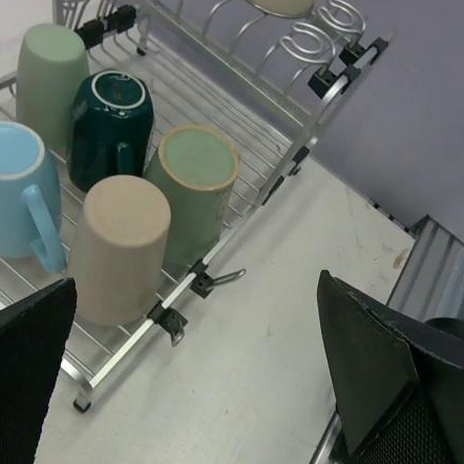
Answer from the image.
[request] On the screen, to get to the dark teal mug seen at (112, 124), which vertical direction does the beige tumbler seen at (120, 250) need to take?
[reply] Up.
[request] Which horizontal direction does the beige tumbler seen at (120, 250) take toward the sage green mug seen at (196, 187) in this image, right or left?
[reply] Right.
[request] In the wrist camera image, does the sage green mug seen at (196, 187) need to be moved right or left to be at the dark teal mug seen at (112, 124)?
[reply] Left.
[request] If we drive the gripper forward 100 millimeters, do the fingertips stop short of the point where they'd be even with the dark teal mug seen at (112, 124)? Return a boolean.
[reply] True
